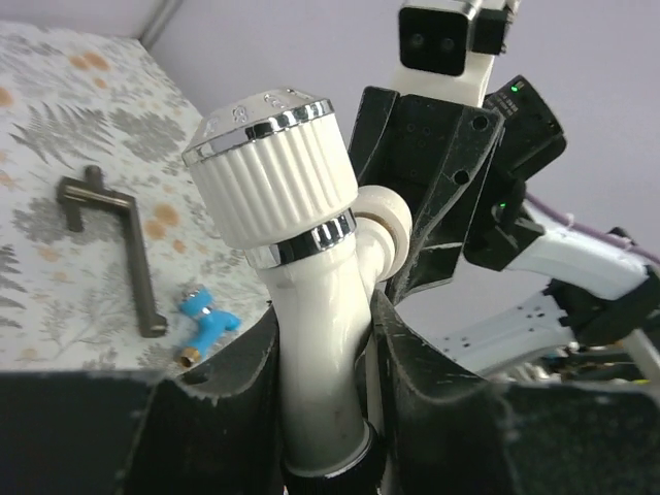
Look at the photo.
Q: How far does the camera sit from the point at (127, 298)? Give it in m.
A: Roughly 0.458 metres
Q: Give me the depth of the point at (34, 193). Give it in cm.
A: Roughly 44.4 centimetres
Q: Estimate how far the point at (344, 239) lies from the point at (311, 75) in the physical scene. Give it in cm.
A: Roughly 74.7 centimetres
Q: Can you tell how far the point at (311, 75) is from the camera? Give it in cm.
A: Roughly 77.3 centimetres
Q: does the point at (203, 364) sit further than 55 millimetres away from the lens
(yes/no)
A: Yes
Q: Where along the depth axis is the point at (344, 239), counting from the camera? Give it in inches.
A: Roughly 4.1 inches
